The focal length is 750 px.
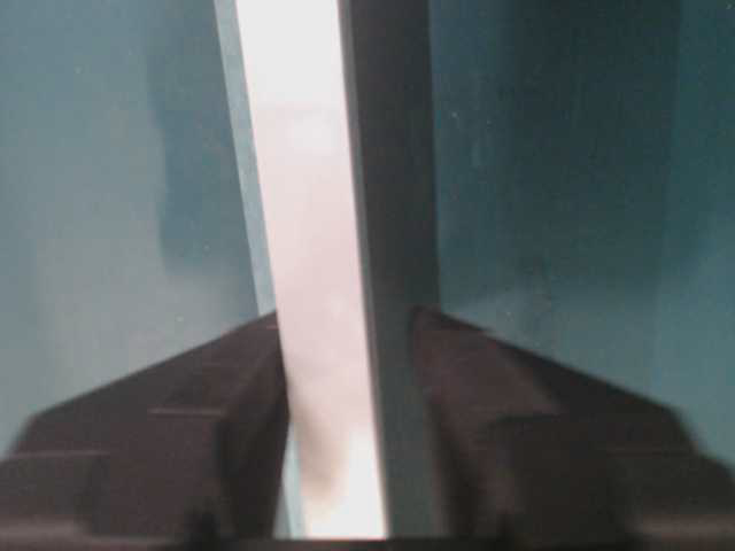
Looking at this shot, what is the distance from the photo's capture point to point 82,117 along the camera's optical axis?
16.4 cm

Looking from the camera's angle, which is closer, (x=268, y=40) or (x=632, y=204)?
(x=268, y=40)

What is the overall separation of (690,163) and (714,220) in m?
0.015

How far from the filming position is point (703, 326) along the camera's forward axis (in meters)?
0.176

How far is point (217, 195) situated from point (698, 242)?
0.109 m

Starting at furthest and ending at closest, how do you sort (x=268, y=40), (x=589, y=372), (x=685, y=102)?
(x=589, y=372)
(x=685, y=102)
(x=268, y=40)

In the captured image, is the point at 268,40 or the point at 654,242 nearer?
the point at 268,40

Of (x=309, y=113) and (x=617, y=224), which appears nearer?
(x=309, y=113)

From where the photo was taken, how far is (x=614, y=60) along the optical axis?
15.5 cm

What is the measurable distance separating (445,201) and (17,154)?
0.096 m

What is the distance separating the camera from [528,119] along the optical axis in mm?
160

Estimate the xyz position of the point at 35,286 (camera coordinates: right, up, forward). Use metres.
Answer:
(-0.078, 0.000, 0.178)

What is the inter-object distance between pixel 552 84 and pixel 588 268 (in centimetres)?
4.3

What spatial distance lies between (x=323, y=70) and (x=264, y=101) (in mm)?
11

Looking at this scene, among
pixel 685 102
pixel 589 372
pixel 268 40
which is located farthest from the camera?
pixel 589 372

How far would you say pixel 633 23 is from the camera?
15.3 cm

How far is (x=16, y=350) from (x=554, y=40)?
0.145m

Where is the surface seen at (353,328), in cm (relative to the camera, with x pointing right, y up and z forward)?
(-0.2, -0.7, 12.6)

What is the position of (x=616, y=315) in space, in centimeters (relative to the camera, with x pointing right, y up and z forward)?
(5.9, -0.7, 17.5)

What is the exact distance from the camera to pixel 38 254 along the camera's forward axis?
17.5cm

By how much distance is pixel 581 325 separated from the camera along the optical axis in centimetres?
17.7

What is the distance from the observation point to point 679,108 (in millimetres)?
158

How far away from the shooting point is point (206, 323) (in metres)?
0.181
